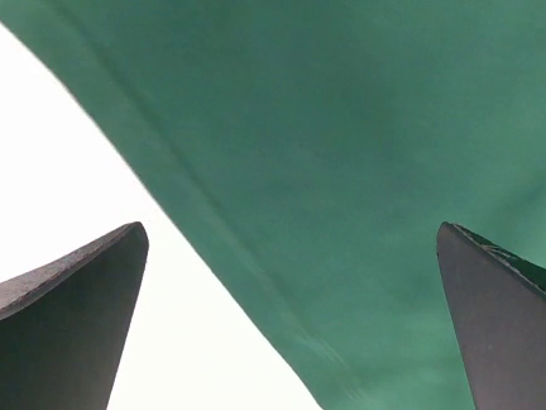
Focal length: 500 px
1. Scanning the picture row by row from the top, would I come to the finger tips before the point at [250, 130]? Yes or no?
No
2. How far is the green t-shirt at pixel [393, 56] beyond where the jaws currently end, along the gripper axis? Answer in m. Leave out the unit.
0.046
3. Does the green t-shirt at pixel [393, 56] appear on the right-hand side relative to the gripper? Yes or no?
Yes
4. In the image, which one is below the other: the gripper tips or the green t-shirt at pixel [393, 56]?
The gripper tips
